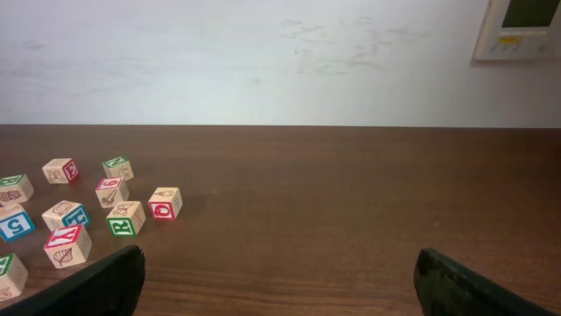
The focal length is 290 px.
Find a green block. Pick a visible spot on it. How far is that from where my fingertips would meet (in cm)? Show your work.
Where the fingertips would meet: pixel (277, 261), depth ≈ 9.5 cm
Green block: pixel (121, 228), depth ≈ 33.8 cm
Forward = object depth − fingertip depth = 33.8 − 9.5 = 24.3 cm
Right of the fingertips ≈ -18.7 cm
Down from the fingertips ≈ 5.0 cm
Distance = √(forward² + right² + down²) = √(24.3² + (-18.7)² + 5.0²) = 31.1 cm
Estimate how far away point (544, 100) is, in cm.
57.8
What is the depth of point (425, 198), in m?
0.400
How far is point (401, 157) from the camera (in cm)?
50.3
